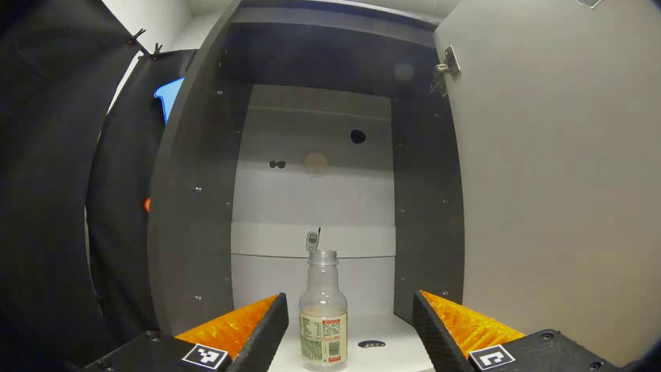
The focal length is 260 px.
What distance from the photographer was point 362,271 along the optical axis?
0.484 metres

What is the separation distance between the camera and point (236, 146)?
1.571ft

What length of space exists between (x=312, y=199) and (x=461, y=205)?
0.974 ft

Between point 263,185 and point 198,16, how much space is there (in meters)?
2.046

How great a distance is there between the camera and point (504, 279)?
7.33 inches

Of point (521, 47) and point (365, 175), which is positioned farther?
point (365, 175)

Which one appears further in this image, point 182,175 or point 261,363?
point 182,175

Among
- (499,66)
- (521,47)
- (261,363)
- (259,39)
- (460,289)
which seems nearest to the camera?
(261,363)

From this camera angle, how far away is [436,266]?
0.323 m

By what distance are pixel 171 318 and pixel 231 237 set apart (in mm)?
276

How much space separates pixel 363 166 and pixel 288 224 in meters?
0.209

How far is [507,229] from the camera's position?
0.641 feet

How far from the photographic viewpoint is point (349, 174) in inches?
20.77

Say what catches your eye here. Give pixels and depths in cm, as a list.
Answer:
- cabinet [190, 213]: 28.2 cm

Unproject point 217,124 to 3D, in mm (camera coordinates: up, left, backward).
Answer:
(108, 179, -359)

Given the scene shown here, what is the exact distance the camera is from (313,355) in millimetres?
255

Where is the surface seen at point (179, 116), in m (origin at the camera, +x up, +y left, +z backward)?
(0.085, 0.168, -0.234)

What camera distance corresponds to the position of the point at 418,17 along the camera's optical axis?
13.58 inches
